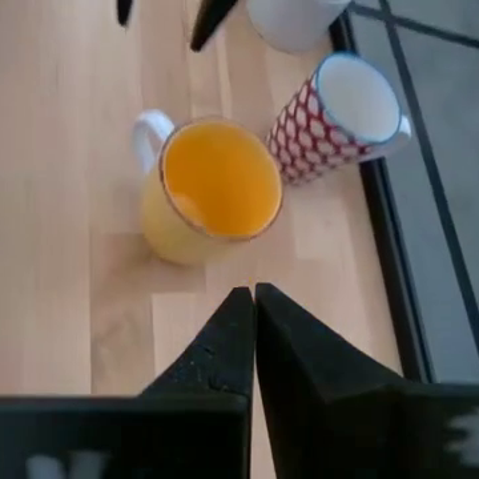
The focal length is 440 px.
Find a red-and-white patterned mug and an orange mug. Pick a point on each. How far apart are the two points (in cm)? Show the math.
Red-and-white patterned mug: at (341, 125), depth ≈ 33.0 cm
Orange mug: at (230, 188), depth ≈ 31.4 cm
Offset across the image ≈ 9.8 cm
Depth offset = 33.0 - 31.4 = 1.6 cm
Straight-line distance = sqrt(offset across the image^2 + depth offset^2) = sqrt(9.8^2 + 1.6^2) = 9.9 cm
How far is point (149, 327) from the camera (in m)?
0.330
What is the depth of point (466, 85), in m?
2.125
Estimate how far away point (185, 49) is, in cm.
43.2
